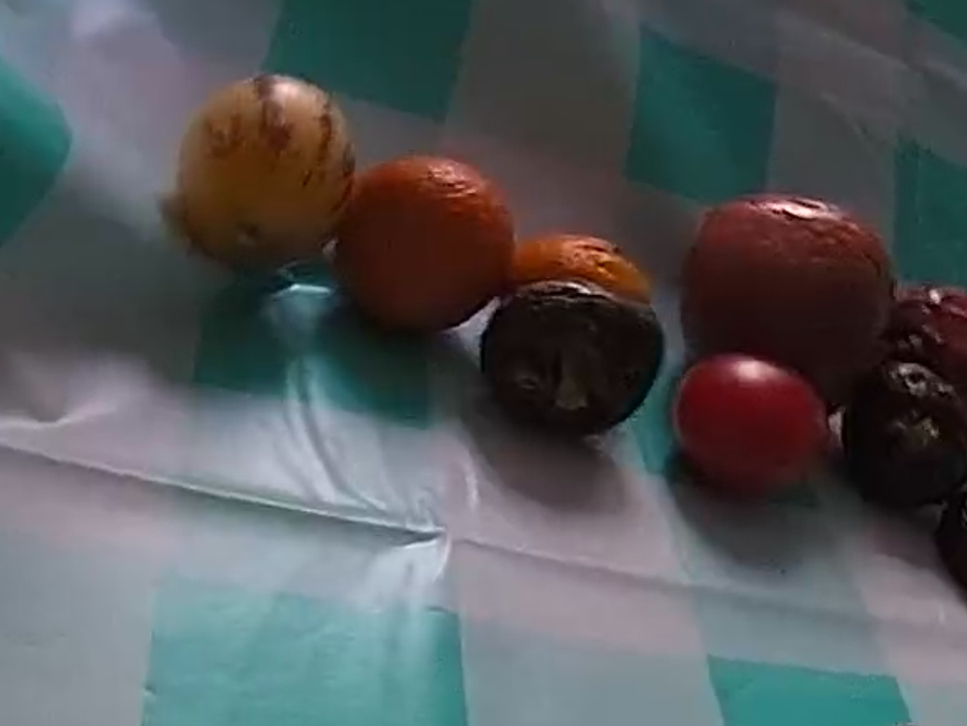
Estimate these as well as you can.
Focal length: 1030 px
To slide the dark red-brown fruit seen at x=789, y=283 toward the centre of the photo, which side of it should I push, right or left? right
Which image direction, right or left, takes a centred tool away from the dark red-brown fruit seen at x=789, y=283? left
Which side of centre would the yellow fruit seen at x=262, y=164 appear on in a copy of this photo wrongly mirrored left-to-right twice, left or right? left
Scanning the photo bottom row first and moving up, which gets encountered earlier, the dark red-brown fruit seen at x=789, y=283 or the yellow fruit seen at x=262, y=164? the dark red-brown fruit
